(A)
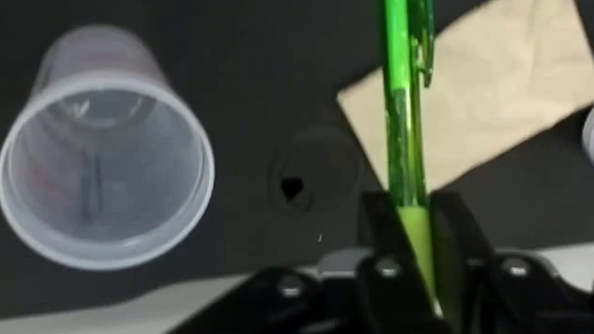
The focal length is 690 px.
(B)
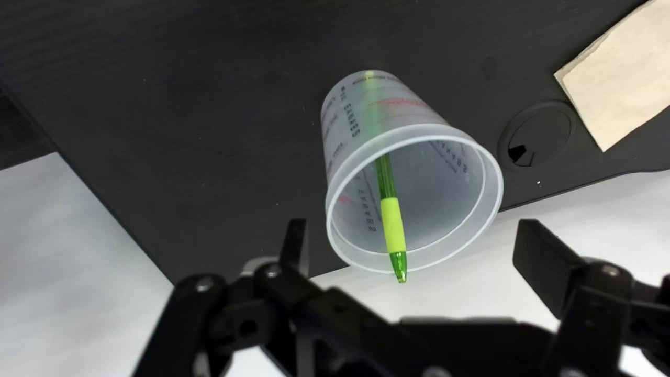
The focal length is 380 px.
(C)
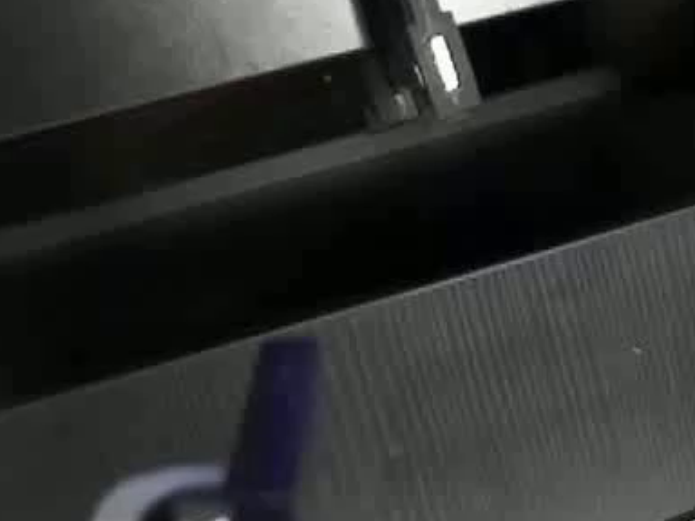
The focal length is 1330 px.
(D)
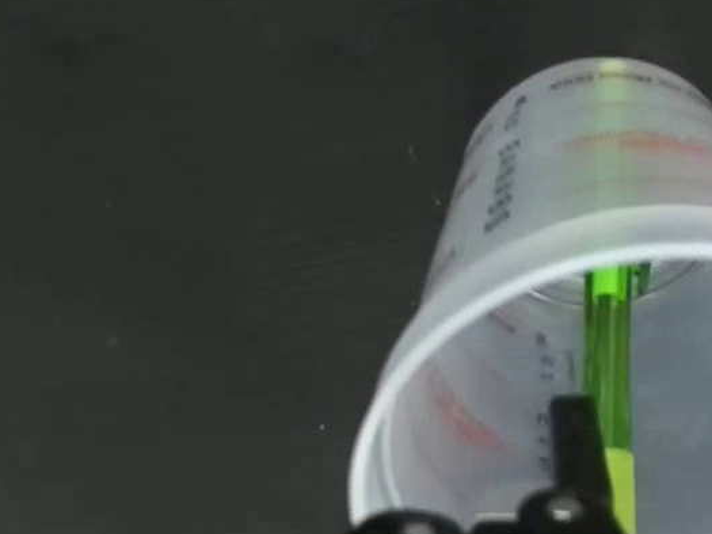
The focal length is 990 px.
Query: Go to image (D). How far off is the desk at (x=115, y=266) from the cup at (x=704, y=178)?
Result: ~16.3 cm
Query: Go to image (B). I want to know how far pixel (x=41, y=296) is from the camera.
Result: Approximately 61.7 cm.
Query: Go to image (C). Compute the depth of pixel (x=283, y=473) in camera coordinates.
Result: I'd say 12.8 cm.
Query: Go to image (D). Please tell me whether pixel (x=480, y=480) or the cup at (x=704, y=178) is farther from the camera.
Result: The farther one is pixel (x=480, y=480).
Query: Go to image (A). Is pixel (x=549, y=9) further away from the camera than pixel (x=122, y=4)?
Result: Yes.
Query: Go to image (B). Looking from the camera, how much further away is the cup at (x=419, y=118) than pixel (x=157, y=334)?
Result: It's 10.0 cm deeper.
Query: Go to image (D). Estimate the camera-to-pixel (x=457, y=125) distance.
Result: Somewhere near 23.2 cm.
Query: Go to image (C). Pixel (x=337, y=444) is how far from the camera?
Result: It's 50.2 cm away.
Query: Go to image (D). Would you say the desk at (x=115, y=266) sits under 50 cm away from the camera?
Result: Yes.
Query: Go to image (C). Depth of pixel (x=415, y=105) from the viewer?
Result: Close to 47.7 cm.
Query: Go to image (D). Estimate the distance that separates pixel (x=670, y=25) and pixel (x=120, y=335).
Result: Around 15.8 cm, point to point.
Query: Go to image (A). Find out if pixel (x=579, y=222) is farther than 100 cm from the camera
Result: No.
